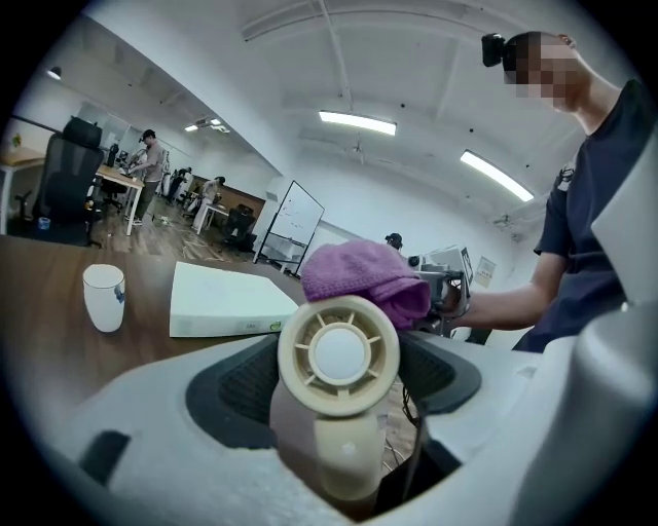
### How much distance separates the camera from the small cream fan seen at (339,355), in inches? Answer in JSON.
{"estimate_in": 2.9}

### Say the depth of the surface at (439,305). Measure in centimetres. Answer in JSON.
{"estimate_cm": 16.8}

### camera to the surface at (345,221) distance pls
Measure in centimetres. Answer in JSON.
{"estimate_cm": 326.7}

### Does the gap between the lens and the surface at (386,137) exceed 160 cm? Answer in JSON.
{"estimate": true}

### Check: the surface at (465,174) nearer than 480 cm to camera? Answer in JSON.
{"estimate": true}

